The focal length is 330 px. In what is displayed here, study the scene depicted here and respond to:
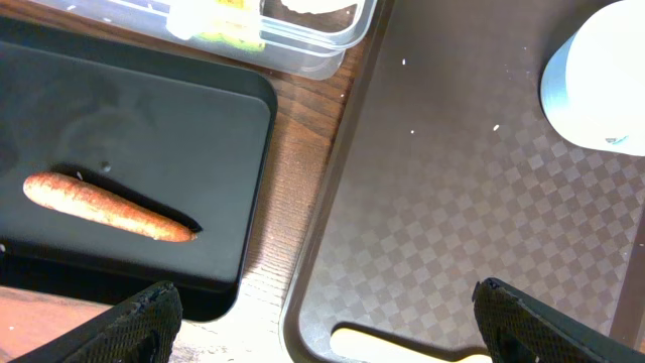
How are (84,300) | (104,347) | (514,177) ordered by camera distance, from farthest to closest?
1. (514,177)
2. (84,300)
3. (104,347)

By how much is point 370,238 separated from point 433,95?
137mm

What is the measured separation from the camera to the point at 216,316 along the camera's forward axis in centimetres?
25.0

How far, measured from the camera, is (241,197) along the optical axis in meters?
0.28

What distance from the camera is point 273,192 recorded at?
0.28 meters

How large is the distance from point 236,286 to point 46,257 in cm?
15.9

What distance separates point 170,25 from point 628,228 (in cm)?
42.2

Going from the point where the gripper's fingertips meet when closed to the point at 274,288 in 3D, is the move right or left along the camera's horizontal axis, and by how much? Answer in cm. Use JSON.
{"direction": "left", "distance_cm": 4.2}

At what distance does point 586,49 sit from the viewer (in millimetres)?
246

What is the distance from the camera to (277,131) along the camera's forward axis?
0.924 feet

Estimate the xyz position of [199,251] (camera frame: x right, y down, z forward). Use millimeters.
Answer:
(-106, 58, 274)

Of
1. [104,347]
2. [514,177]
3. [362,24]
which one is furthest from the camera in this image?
[514,177]

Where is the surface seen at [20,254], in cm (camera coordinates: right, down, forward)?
(-25.0, 5.9, 26.6)

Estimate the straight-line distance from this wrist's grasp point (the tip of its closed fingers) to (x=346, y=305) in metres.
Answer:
0.20

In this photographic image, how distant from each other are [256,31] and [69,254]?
238mm

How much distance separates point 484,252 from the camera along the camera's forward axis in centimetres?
28.6

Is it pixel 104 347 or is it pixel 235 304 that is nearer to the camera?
pixel 104 347

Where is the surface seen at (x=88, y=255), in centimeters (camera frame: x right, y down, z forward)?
(-19.7, 6.1, 27.0)

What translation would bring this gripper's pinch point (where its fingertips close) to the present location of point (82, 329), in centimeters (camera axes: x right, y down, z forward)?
(-4.8, -0.4, -2.9)

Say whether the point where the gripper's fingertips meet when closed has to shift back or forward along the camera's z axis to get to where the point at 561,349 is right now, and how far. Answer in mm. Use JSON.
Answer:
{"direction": "back", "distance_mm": 34}

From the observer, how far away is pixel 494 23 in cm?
29.2

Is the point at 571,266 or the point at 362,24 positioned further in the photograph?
the point at 571,266

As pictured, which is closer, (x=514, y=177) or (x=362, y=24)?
(x=362, y=24)

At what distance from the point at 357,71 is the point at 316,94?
41mm

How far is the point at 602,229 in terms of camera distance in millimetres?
292

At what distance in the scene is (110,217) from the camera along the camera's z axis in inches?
9.99

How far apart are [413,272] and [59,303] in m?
0.30
